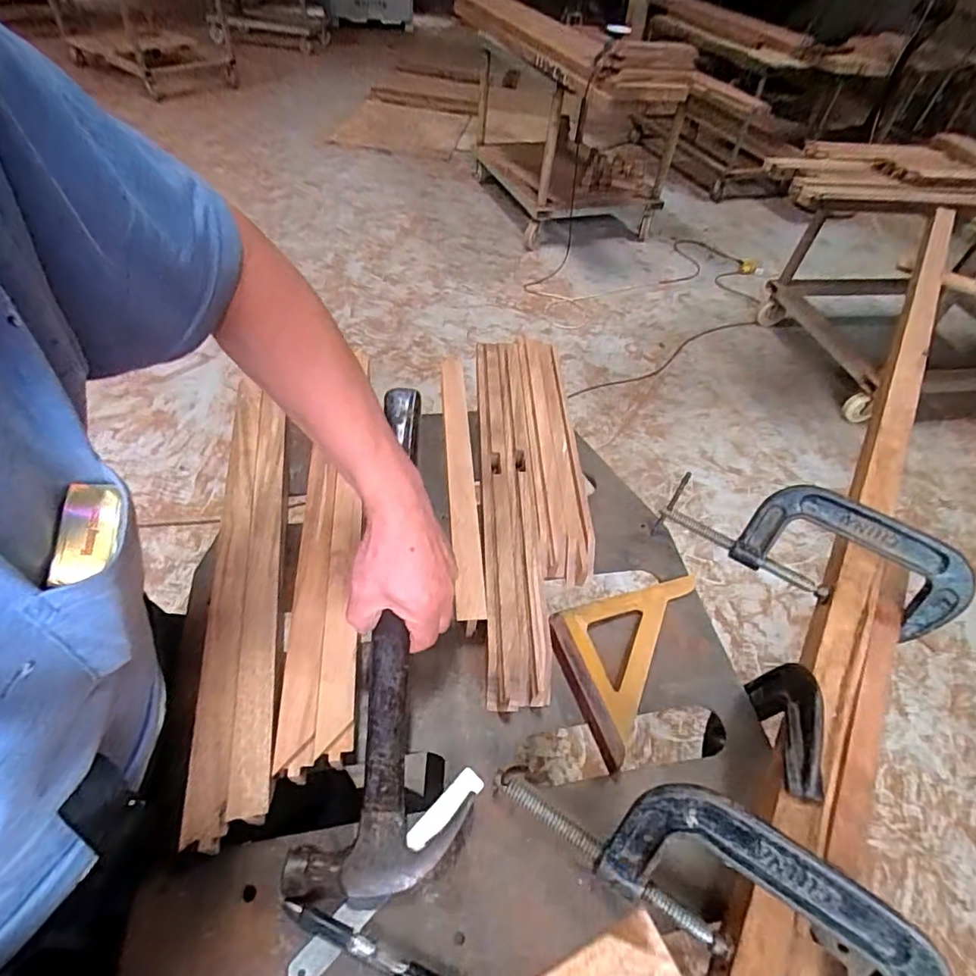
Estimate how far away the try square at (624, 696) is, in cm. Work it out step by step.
Edge pixels: (689, 575), (610, 774)
Actual size ≈ 20.7 cm
Apparent size = √((689 - 610)² + (774 - 575)²) = 214 px
Focal length ≈ 540 px
Depth = focal length × actual size / apparent size = 540 × 20.7 / 214 = 52.2 cm
